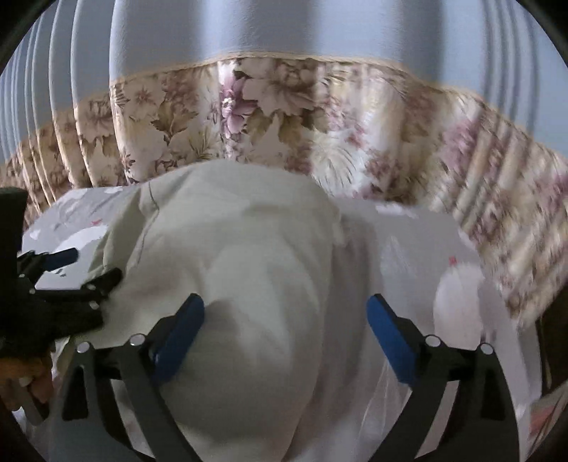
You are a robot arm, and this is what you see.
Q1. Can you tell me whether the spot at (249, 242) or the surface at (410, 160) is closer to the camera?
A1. the spot at (249, 242)

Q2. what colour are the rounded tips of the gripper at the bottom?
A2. dark blue

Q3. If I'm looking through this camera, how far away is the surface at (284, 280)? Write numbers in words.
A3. five inches

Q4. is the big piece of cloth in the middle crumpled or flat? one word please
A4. crumpled

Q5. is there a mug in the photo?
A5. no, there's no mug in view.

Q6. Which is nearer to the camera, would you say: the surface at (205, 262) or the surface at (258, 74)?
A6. the surface at (205, 262)

